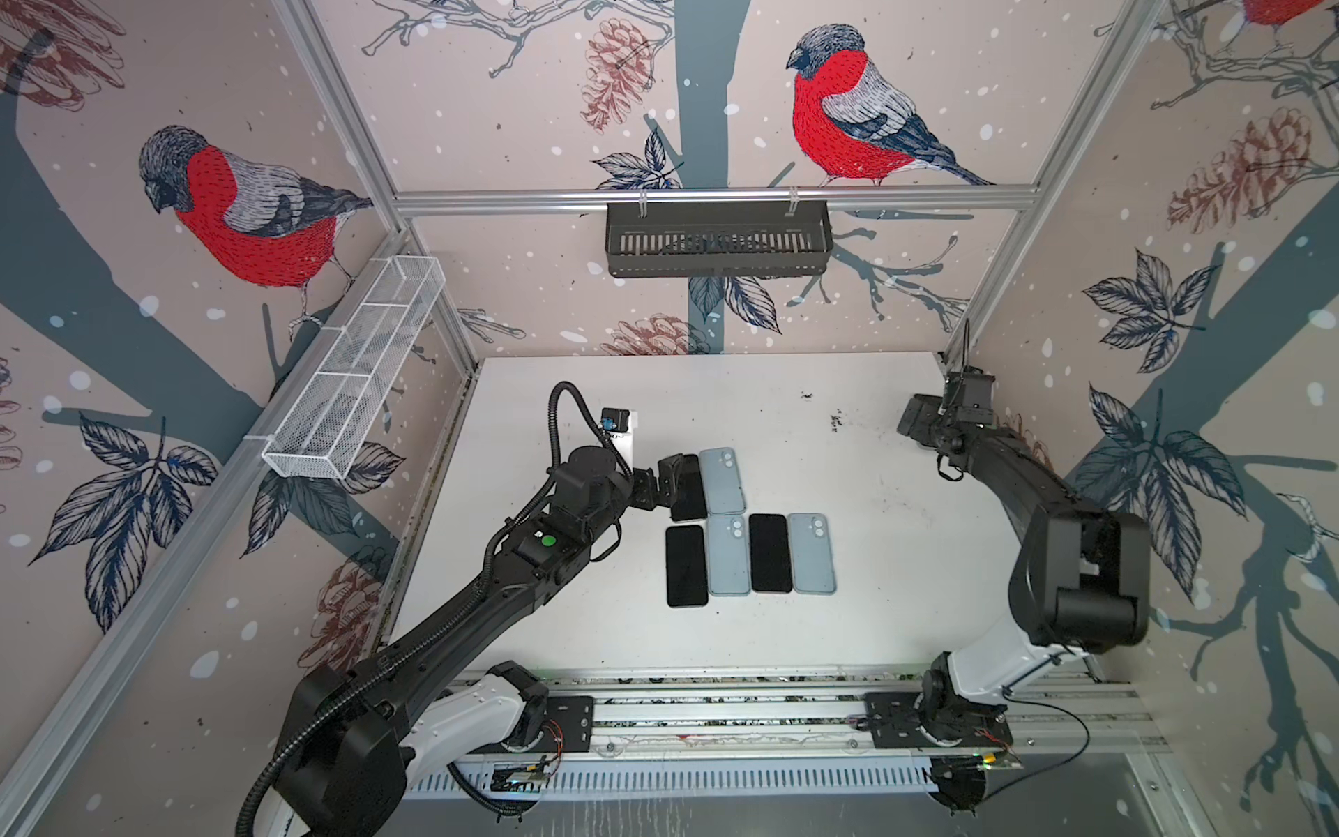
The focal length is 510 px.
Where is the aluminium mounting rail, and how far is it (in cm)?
(715, 716), 76.4 cm
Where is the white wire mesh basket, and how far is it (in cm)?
(319, 437), 71.2 cm
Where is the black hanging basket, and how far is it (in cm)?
(671, 239), 110.2 cm
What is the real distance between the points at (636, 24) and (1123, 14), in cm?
73.2
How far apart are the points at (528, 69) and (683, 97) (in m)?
0.26
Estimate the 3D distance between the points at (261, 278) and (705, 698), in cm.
88.0
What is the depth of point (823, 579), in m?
0.89
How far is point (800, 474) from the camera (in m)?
1.06
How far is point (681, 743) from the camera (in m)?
0.73
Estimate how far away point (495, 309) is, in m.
1.19
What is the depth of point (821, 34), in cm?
80.3
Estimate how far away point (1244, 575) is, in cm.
60.5
